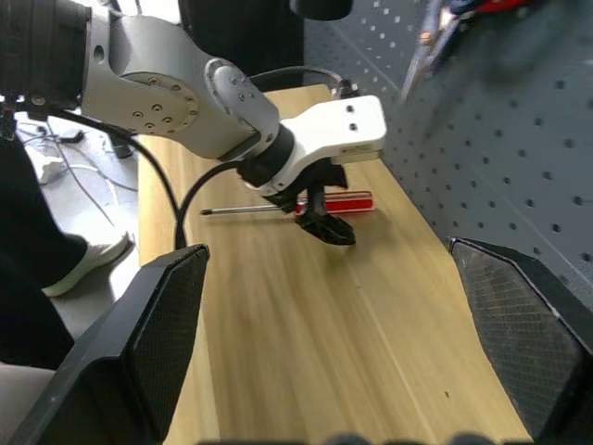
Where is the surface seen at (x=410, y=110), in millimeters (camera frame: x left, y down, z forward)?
(-115, -108, 354)

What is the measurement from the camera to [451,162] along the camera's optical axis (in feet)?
1.024

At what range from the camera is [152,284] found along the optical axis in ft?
0.251

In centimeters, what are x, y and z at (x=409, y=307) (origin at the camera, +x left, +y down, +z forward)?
(-9.8, 7.1, 30.7)

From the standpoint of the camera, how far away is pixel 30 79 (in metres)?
0.175

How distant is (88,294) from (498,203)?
43.50 inches

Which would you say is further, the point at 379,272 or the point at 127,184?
the point at 127,184

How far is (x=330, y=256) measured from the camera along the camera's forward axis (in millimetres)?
343

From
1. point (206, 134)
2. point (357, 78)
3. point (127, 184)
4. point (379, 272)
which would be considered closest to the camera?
point (206, 134)

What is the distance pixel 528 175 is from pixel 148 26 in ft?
0.821

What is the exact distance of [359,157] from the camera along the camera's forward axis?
0.906 feet

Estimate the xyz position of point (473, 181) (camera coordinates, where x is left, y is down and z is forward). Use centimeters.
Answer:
(-14.6, -3.3, 29.2)

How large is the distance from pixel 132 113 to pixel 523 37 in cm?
23.9

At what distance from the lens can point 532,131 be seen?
231 mm

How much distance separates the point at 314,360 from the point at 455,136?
0.213 m

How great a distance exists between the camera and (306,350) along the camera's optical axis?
11.15 inches

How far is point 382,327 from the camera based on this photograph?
29.5 centimetres

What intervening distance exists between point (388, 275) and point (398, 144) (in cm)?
14.7

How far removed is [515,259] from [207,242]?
0.306 meters

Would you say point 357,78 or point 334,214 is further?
point 357,78

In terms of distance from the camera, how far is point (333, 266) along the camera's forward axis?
1.102ft

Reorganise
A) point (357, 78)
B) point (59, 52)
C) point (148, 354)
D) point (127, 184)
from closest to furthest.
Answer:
point (148, 354) → point (59, 52) → point (357, 78) → point (127, 184)

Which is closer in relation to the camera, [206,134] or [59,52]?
[59,52]
